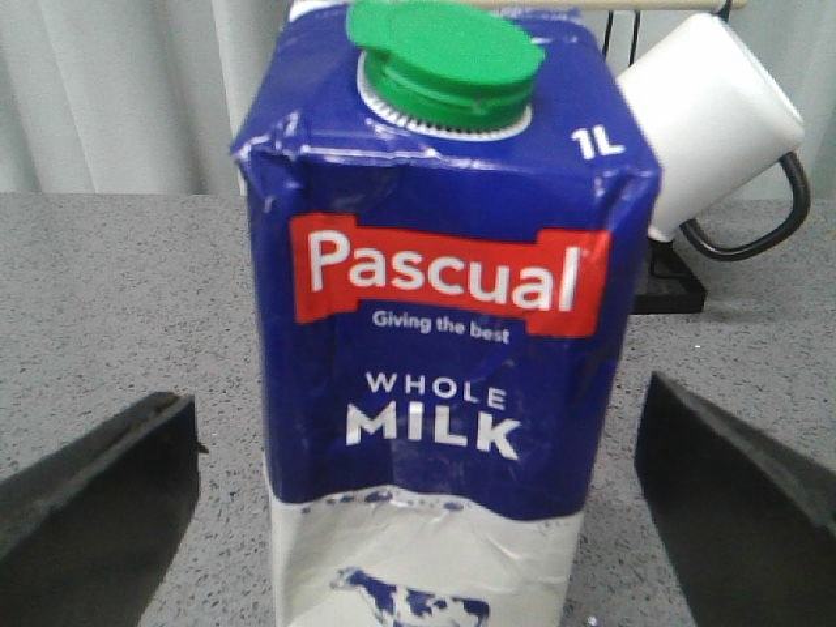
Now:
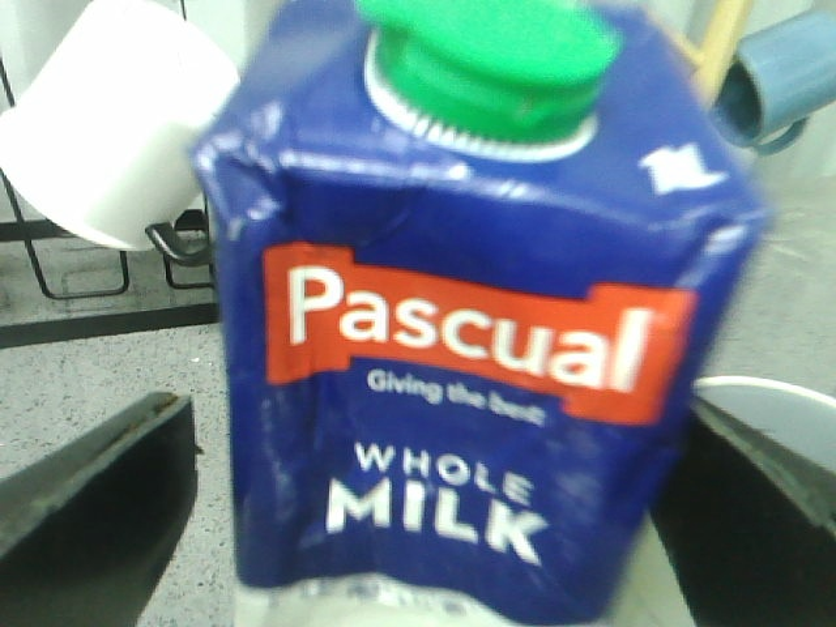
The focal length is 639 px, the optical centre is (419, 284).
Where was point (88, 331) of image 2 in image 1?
hidden
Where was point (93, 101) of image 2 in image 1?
[720, 123]
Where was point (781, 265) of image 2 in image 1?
out of view
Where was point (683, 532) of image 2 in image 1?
on the gripper
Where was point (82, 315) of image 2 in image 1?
hidden
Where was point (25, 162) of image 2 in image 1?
hidden
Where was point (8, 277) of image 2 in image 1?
hidden
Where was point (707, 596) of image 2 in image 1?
on the gripper
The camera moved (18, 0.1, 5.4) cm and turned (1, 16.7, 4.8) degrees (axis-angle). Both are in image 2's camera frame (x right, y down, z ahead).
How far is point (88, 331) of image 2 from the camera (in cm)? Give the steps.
In image 1: hidden, so can't triangulate
Estimated depth ~ 35.1 cm
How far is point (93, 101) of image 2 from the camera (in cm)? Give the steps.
In image 1: (720, 123)
Lens distortion: small
Without the rotation = (720, 123) rotated by (-1, -16.7, -4.8) degrees = (502, 133)
Parallax in x = 502 - 93 = 409 px
Pixels from centre = 502 - 419 = 83 px
Depth = (focal length * move right - pixels from centre * move ahead) / parallax = (639 * 18 - 83 * 5.4) / 409 = (11502 - 448.2) / 409 = 11053.8 / 409 = 27.0 cm
